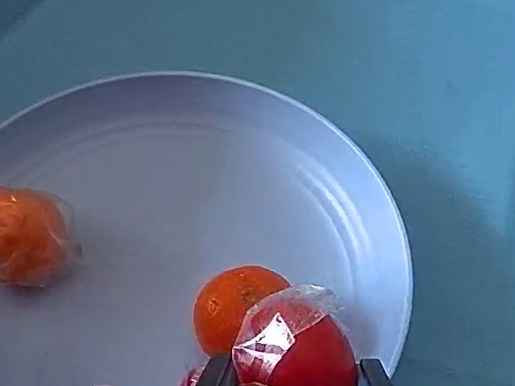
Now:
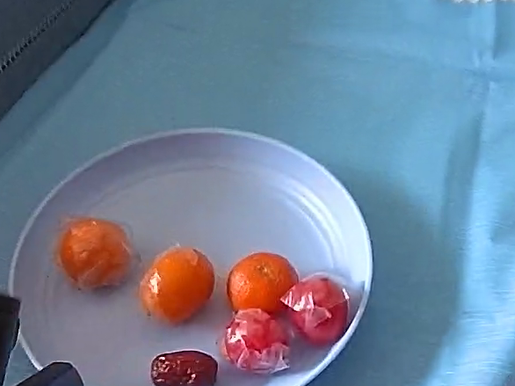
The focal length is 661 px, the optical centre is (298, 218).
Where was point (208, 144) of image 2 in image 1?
[200, 94]
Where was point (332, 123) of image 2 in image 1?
[370, 79]
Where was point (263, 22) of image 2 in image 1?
out of view
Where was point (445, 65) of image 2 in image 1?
out of view
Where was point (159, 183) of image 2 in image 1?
[123, 141]
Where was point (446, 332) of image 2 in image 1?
out of view
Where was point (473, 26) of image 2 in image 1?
out of view
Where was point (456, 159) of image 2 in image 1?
out of view
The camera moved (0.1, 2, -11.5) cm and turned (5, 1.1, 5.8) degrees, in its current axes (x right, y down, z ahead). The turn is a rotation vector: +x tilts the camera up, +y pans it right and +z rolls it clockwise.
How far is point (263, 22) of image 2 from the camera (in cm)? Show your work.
Same point in image 1: out of view, so can't triangulate
Estimated depth ≈ 52.9 cm
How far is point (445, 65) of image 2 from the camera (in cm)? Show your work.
Same point in image 1: out of view, so can't triangulate
Estimated depth ≈ 48.5 cm
